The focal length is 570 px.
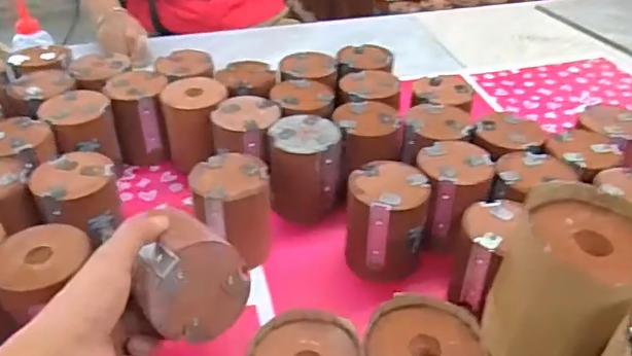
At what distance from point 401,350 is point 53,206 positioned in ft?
1.173

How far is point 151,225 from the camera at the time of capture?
0.421 metres

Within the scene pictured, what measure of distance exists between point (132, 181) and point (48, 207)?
0.162m

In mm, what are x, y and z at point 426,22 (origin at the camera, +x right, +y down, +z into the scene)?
(208, -294, 1080)

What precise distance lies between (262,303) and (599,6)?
0.990 metres

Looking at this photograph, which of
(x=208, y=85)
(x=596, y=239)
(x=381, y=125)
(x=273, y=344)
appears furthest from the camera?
(x=208, y=85)

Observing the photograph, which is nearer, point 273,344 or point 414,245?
point 273,344

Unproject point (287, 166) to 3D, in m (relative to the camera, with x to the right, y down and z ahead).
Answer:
(-0.031, -0.013, 0.621)

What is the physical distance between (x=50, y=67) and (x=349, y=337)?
56.9 cm

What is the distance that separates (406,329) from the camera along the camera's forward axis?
414mm

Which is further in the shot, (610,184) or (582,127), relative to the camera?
(582,127)

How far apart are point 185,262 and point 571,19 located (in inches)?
40.43

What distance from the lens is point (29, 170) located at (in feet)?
1.884

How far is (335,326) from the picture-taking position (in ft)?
1.379

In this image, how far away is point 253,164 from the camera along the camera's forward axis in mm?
579

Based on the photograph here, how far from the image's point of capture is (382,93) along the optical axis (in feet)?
2.307

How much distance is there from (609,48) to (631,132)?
464 millimetres

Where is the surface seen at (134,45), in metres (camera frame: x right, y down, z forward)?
(-0.299, -0.218, 0.943)

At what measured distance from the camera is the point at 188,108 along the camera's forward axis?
2.155ft

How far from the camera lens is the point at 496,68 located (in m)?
0.959

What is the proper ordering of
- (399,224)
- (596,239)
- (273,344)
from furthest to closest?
(399,224), (273,344), (596,239)

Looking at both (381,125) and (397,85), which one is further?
(397,85)

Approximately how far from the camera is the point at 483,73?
0.947m
